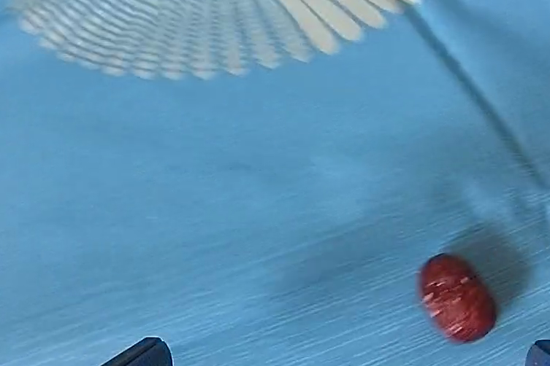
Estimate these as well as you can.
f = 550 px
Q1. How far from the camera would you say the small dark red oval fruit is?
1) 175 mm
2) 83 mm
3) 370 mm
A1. 1

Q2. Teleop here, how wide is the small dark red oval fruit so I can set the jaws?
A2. 21 mm.

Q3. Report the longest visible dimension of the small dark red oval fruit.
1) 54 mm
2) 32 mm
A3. 2

